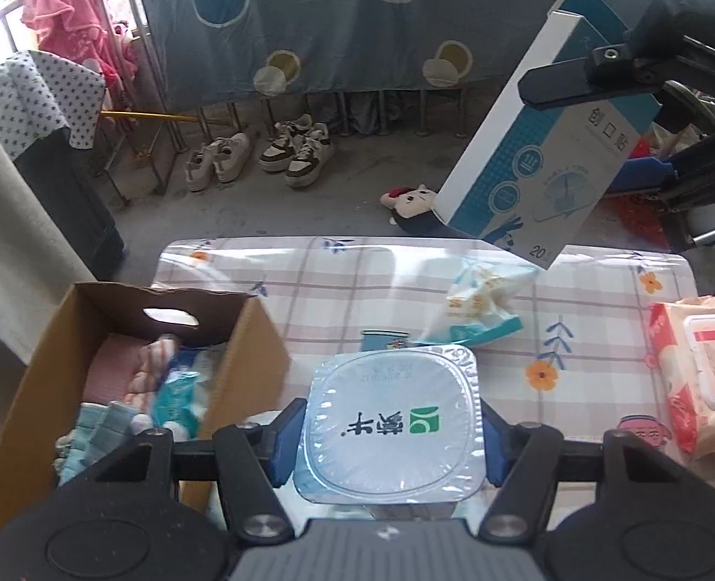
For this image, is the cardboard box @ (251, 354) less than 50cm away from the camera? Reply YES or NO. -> YES.
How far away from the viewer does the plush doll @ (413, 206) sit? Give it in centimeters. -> 107.1cm.
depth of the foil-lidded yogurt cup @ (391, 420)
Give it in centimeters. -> 12.2cm.
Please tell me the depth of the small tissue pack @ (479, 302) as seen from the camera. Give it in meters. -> 0.406m.
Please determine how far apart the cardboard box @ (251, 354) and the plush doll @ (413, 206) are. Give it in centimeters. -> 79.8cm.
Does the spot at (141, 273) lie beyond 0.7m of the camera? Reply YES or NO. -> YES.
